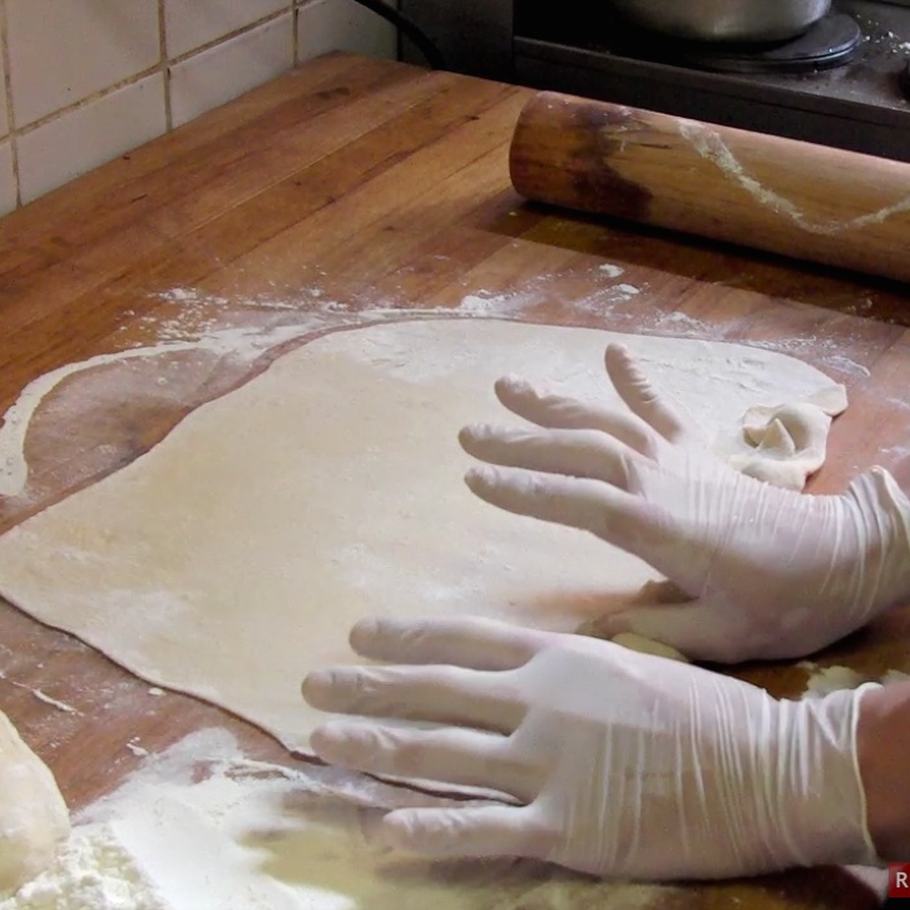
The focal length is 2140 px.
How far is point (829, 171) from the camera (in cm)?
130.9
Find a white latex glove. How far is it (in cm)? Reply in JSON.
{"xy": [594, 755], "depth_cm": 91.6}
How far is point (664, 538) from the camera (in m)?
1.015
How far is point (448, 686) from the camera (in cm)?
93.8
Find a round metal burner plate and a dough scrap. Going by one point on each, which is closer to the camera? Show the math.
Round metal burner plate: at (770, 58), depth ≈ 155.5 cm
Dough scrap: at (347, 508), depth ≈ 110.4 cm
Compare the depths: 110.4 < 155.5
Closer to the camera: dough scrap
